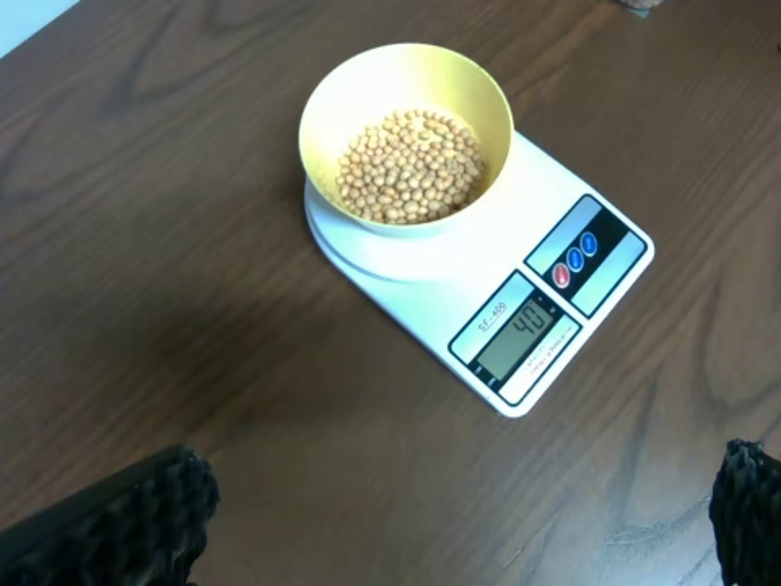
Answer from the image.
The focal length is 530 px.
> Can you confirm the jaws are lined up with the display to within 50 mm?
nope
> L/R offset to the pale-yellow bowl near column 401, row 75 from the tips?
left: 41 mm
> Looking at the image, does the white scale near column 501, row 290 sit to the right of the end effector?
yep
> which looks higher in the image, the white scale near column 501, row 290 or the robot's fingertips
the white scale near column 501, row 290
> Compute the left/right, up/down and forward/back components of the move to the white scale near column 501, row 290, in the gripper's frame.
right: 22 mm / down: 71 mm / forward: 226 mm
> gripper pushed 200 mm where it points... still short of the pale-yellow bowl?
yep
